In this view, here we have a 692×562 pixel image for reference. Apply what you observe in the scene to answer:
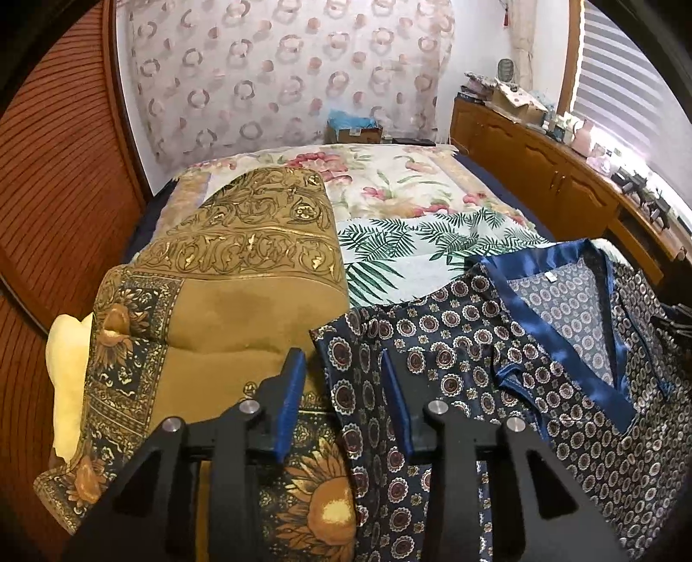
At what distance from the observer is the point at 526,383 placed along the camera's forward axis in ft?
0.516

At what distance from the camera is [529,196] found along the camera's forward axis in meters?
1.289

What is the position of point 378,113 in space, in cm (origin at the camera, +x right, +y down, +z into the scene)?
(25.2, -128.2, 165.1)

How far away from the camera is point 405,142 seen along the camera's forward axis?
1.775m

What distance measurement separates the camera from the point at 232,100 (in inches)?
52.89

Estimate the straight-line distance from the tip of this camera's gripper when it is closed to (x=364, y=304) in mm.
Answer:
85

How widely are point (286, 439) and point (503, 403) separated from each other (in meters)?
0.155

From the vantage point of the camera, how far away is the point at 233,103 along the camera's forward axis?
136.5 cm

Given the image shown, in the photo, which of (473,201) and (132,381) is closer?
(132,381)

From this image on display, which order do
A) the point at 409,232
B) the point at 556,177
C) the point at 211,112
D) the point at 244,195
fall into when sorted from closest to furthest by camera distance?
the point at 244,195 → the point at 409,232 → the point at 556,177 → the point at 211,112

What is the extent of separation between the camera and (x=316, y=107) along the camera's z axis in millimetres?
1547

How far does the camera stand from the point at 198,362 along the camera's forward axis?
0.120m

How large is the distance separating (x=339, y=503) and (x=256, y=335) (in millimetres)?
91

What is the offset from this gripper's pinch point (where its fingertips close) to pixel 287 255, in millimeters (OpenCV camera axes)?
(-34, -53, 27)

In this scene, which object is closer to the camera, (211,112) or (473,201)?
(473,201)

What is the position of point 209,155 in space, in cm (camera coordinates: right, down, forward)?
(-98.0, -94.9, 157.9)

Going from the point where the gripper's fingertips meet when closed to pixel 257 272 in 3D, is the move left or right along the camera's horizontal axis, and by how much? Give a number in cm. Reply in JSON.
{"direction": "left", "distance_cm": 5.0}

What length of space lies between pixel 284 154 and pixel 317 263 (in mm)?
1139

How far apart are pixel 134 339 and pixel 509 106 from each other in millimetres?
2004

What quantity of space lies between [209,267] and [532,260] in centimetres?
32.1

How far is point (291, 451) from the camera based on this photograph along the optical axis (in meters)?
0.094

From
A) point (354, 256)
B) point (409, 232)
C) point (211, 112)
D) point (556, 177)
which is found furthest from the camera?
point (211, 112)

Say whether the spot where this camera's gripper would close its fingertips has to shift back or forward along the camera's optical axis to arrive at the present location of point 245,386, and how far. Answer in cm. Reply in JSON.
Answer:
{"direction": "back", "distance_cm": 1.9}

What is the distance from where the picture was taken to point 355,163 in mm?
1039

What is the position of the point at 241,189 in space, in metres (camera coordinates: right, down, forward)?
(-0.085, -0.080, 0.197)

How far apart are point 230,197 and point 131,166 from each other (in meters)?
0.982

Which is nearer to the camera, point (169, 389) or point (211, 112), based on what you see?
point (169, 389)
